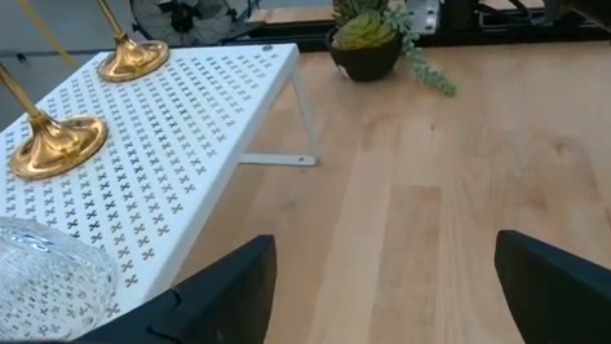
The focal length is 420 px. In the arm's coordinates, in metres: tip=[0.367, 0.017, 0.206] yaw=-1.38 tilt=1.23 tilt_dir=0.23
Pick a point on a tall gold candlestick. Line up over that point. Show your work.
Tall gold candlestick: pixel (136, 58)
Where the gripper would land: below the image
Error right in the image ≈ -0.207 m
Error up in the image ≈ 0.284 m
Image right, in the arm's axes = (cos(yaw), sin(yaw)) = (cos(-1.38), sin(-1.38)) = (0.190, -0.982)
Image up, in the arm's axes = (-sin(yaw), cos(yaw)) = (0.982, 0.190)
Move = error right × image right + error up × image up = -0.207 × (0.190, -0.982) + 0.284 × (0.982, 0.190) = (0.240, 0.257) m
Target = tip + move = (0.367, 0.017) + (0.240, 0.257) = (0.607, 0.274) m
Length of the move = √(0.240² + 0.257²) = 0.352 m
Already lined up (within 0.02 m)? 0.352 ≥ 0.02, so no
